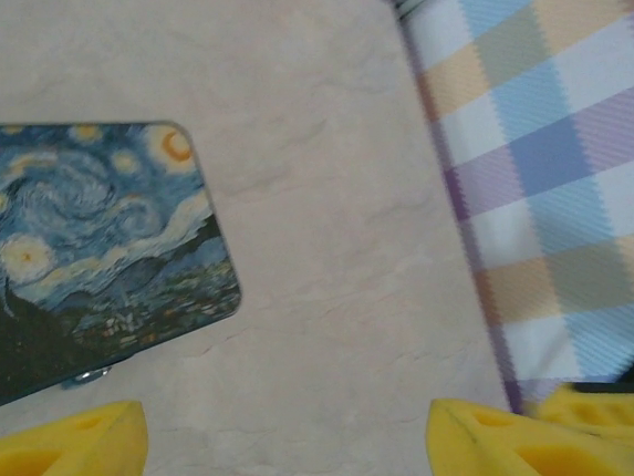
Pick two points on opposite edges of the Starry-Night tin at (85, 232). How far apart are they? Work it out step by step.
Real size ≈ 13.2 cm
Edge pixels: (83, 124), (88, 372)
Apparent size = √((88 − 83)² + (372 − 124)²) = 248 px
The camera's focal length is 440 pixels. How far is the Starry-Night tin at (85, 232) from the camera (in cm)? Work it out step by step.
Depth = focal length × real size / apparent size = 440 × 13.2 / 248 = 23.4 cm
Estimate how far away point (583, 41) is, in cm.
57.1
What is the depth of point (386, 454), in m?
0.425
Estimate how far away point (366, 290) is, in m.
0.471
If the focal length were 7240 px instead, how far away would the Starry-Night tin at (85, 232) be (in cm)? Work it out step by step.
Depth = focal length × real size / apparent size = 7240 × 13.2 / 248 = 385.4 cm
